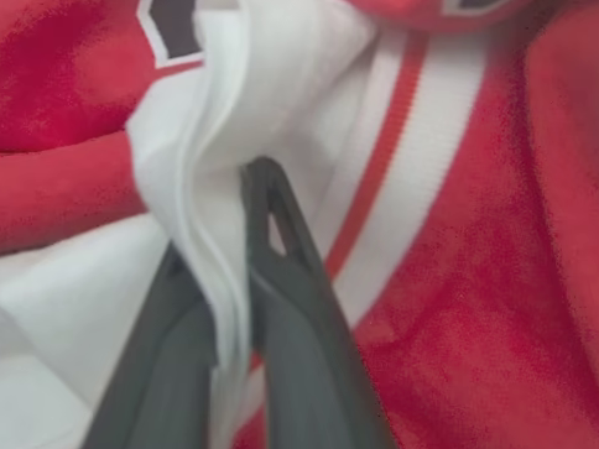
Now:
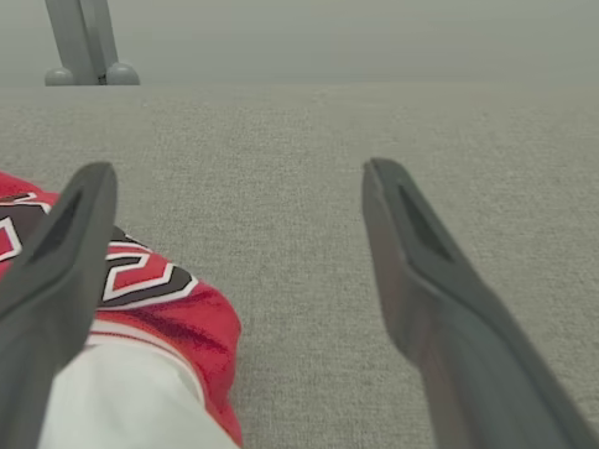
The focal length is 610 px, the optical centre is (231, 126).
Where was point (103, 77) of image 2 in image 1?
out of view
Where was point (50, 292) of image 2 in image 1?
on the gripper
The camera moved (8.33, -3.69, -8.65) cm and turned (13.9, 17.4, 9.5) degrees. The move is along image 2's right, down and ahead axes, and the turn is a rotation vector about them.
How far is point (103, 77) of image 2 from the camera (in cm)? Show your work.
Same point in image 1: out of view, so can't triangulate
Depth ≈ 77.3 cm
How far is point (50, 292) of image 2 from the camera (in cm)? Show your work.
Same point in image 1: it moves with the camera, so can't triangulate
Depth ≈ 7.8 cm
